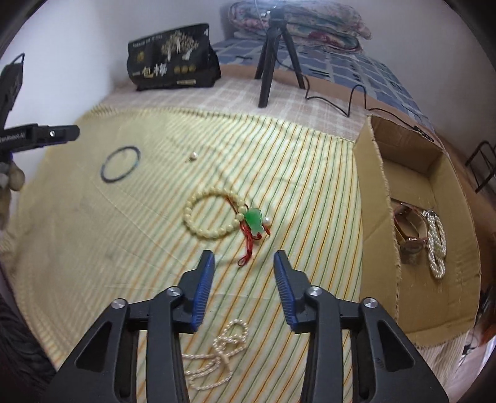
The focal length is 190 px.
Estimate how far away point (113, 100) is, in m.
0.369
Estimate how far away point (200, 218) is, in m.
0.189
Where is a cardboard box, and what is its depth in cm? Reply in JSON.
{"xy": [400, 165], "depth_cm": 21.7}
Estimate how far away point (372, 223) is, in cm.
15.0
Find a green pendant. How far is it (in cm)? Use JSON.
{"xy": [254, 216], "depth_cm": 18.2}
